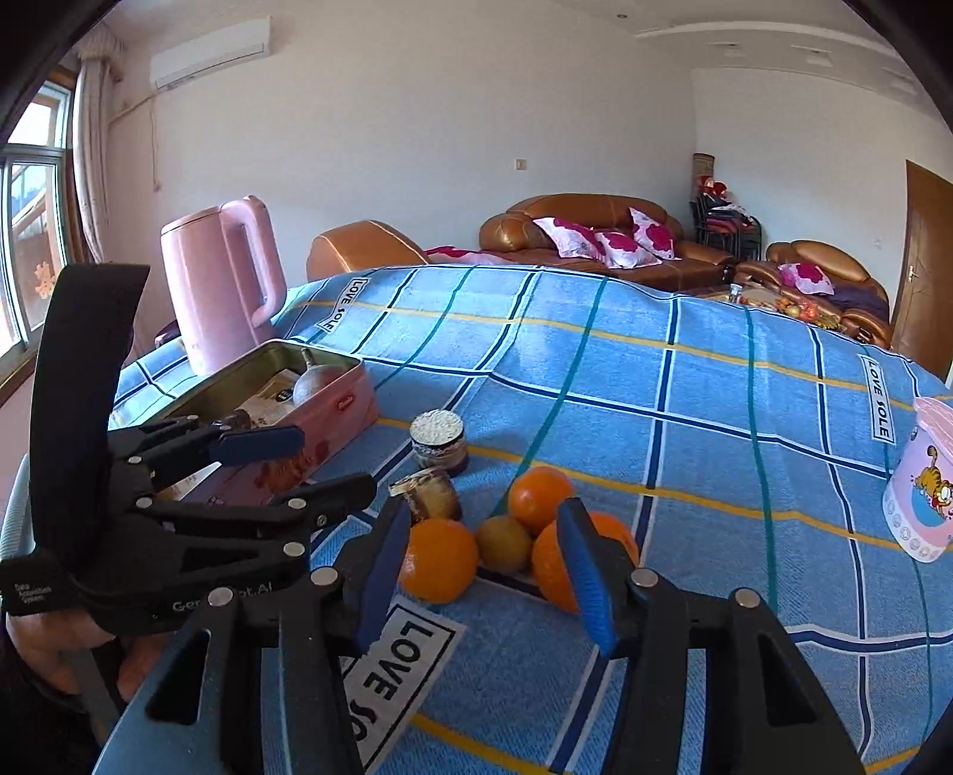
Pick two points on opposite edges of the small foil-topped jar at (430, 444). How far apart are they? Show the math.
Physical span ≈ 3.2 cm
Edge pixels: (412, 448), (466, 439)
Span in the image = sqrt((466 - 412)^2 + (448 - 439)^2) = 55 px
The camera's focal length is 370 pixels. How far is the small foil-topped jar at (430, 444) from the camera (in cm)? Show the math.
Depth = focal length * physical span / span in the image = 370 * 3.2 / 55 = 21.5 cm
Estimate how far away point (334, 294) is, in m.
0.47
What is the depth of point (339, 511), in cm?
13.7
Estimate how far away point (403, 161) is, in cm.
193.8
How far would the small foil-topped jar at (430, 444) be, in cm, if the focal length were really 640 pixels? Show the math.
Depth = focal length * physical span / span in the image = 640 * 3.2 / 55 = 37.2 cm
